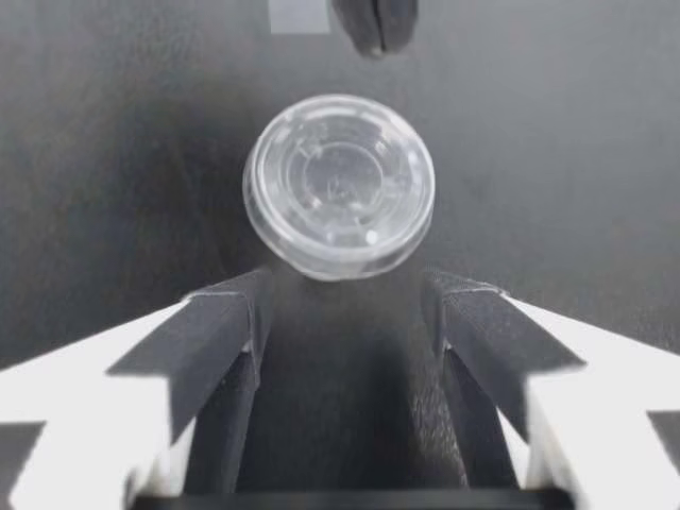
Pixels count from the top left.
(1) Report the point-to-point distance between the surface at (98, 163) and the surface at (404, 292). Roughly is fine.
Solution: 9 cm
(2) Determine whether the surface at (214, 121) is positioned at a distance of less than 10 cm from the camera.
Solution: No
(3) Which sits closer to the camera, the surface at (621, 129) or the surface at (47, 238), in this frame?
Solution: The surface at (47, 238)
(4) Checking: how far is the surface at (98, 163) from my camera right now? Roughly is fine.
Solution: 18 cm
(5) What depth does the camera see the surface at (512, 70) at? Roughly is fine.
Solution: 21 cm
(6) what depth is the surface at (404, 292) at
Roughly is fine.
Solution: 18 cm
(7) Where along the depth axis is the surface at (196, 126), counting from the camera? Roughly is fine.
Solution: 19 cm
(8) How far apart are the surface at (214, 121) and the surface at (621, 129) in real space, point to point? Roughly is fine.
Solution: 12 cm
